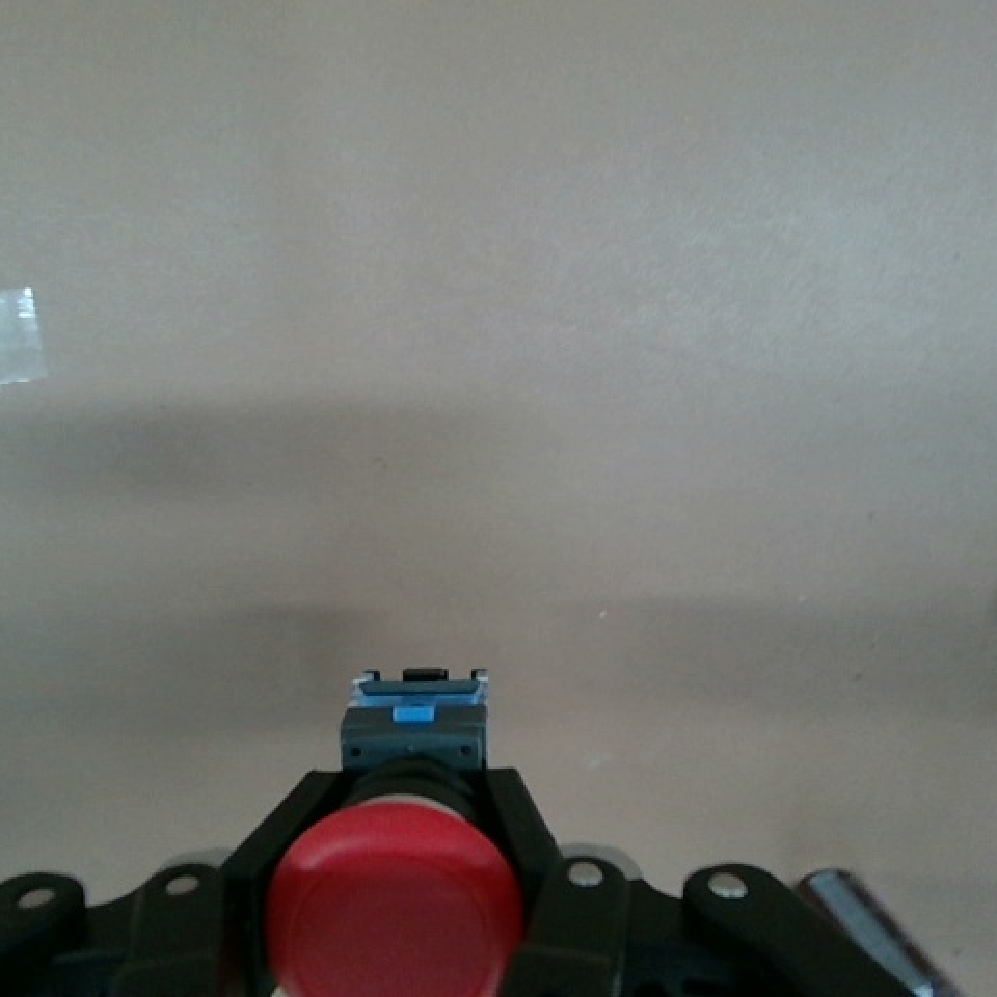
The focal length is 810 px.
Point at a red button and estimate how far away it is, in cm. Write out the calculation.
Location: (395, 902)
Endpoints: (268, 899), (520, 899)
Apparent size = 520 - 268 = 252 px
Actual size ≈ 3.6 cm
Depth = focal length · actual size / apparent size = 810 · 3.6 / 252 = 11.6 cm
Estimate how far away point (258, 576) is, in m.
0.275
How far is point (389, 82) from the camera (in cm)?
24.5
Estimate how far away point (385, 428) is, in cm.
26.5
